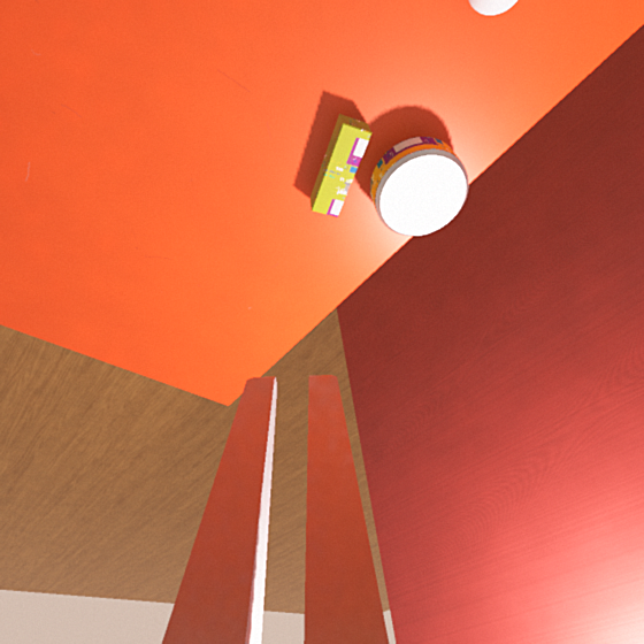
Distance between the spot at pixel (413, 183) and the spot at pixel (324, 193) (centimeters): 8
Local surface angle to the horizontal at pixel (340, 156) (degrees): 0
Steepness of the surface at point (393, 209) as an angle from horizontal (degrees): 0
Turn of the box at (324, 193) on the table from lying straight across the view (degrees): 71
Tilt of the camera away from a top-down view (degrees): 45
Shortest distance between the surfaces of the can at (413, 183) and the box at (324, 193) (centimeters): 2
